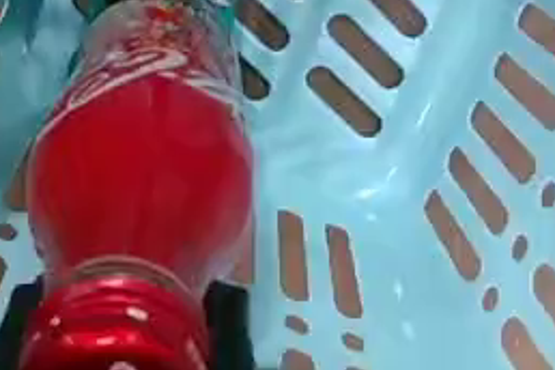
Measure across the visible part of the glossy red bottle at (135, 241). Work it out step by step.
True span ≈ 4.0 cm
Opposite edges: (38, 236), (240, 248)
Span in the image = √((240 − 38)² + (248 − 236)²) = 202 px
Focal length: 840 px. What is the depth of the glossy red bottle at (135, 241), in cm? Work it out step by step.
Distance = focal length × true span ÷ span in the image = 840 × 4.0 ÷ 202 = 16.6 cm
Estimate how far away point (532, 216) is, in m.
0.248
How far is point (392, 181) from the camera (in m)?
0.330
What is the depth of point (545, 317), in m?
0.228
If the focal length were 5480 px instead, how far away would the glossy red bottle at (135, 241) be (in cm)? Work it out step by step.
Distance = focal length × true span ÷ span in the image = 5480 × 4.0 ÷ 202 = 108.5 cm
